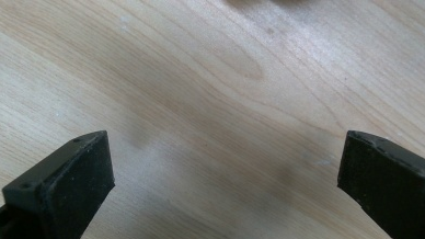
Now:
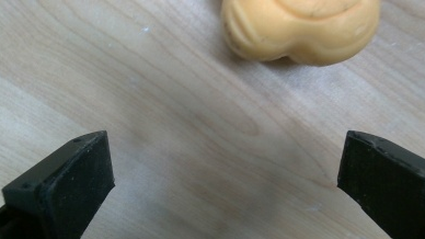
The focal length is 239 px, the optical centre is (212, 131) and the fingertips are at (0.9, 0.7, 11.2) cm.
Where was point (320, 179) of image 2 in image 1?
[332, 127]
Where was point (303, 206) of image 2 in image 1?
[314, 158]
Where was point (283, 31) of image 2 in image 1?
out of view
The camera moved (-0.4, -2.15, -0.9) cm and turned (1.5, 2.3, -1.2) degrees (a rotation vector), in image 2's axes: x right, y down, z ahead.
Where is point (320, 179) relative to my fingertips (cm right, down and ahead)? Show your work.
Same point in image 1: (332, 127)
Lens distortion: small
With the camera's turn undone = (332, 127) rotated by (-1.5, -2.3, 1.2) degrees = (320, 136)
Parallax in y = 136 − 179 = -43 px
Pixels from centre = 136 − 131 = 5 px
Depth = (focal length × move down − pixels from centre × move ahead) / parallax = (239 × (-2.15) − 5 × (-0.9)) / (-43) = (-513.85 − (-4.5)) / (-43) = -509.35 / (-43) = 11.8 cm
Right of the camera = (x − centre x) × depth / focal length = (320 − 212) × 11.8 / 239 = 5.3 cm
Down from the camera = (y − centre y) × depth / focal length = (179 − 131) × 11.8 / 239 = 2.4 cm
Offset = (right, down, depth) − fingertips = (5.3, 2.4, 11.8) − (0.9, 0.7, 11.2) = (4.4, 1.7, 0.6) cm
Between the fingers? no
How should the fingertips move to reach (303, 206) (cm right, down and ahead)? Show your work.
Same point in image 1: (314, 158)
Lens distortion: small
With the camera's turn undone = (314, 158) rotated by (-1.5, -2.3, 1.2) degrees = (303, 166)
Parallax in y = 166 − 206 = -40 px
Pixels from centre = 166 − 131 = 35 px
Depth = (focal length × move down − pixels from centre × move ahead) / parallax = (239 × (-2.15) − 35 × (-0.9)) / (-40) = (-513.85 − (-31.5)) / (-40) = -482.35 / (-40) = 12.1 cm
Right of the camera = (x − centre x) × depth / focal length = (303 − 212) × 12.1 / 239 = 4.6 cm
Down from the camera = (y − centre y) × depth / focal length = (206 − 131) × 12.1 / 239 = 3.8 cm
Offset = (right, down, depth) − fingertips = (4.6, 3.8, 12.1) − (0.9, 0.7, 11.2) = (3.7, 3.1, 0.9) cm
Between the fingers? no
